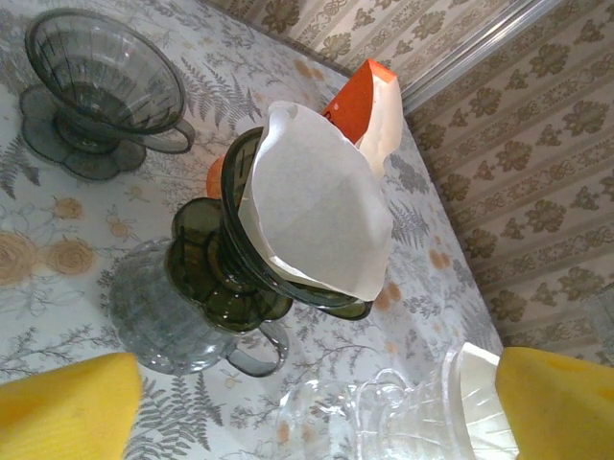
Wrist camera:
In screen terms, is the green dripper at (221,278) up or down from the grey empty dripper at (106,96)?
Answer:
Down.
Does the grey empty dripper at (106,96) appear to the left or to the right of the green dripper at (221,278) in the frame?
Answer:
Left.
